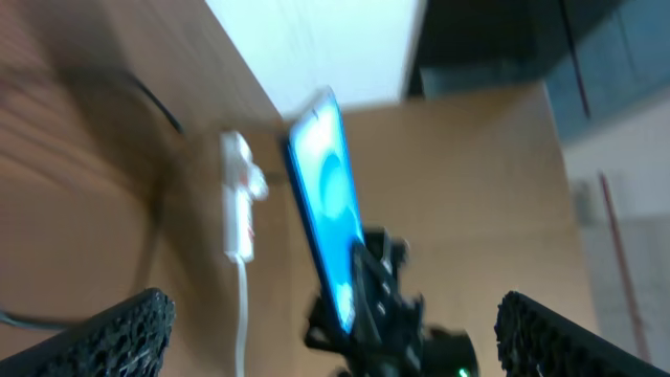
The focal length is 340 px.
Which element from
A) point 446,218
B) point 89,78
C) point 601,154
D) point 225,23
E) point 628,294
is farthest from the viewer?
point 628,294

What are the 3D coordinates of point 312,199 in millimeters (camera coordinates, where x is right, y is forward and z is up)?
(-14, 190, -6)

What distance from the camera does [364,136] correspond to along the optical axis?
1.01m

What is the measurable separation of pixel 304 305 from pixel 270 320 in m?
0.21

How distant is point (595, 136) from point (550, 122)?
1.61 m

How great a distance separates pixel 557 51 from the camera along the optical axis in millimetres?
2671

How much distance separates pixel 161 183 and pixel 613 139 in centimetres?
274.4

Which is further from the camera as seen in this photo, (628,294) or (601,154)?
(628,294)

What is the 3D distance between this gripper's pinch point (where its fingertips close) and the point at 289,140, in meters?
0.10

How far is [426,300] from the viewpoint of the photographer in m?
0.91

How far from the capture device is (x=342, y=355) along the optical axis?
10.95 inches

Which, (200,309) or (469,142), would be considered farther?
(469,142)

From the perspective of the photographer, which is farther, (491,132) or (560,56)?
(560,56)

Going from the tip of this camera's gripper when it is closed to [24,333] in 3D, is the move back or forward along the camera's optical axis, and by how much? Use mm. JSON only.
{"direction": "forward", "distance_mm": 125}

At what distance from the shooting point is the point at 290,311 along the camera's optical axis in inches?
37.46

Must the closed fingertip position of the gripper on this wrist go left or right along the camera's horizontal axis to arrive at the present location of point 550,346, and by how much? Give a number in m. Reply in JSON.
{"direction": "right", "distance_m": 0.048}

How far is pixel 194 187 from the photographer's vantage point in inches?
18.38

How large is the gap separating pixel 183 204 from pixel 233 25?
36.6cm

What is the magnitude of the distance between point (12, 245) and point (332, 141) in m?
0.22

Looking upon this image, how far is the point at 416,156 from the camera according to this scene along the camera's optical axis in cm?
97.8

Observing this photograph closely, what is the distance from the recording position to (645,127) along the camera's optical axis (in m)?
2.08

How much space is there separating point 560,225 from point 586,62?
2684mm

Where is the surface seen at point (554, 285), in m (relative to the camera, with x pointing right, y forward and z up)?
(0.556, 0.864, -0.247)

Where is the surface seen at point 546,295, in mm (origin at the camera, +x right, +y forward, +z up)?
(536, 863, -274)

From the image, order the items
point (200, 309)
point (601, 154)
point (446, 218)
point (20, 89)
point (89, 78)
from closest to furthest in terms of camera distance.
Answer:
1. point (20, 89)
2. point (89, 78)
3. point (200, 309)
4. point (446, 218)
5. point (601, 154)

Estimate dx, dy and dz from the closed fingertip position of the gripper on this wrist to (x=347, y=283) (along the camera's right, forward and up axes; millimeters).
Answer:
(8, 151, -35)

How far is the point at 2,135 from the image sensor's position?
0.714 feet
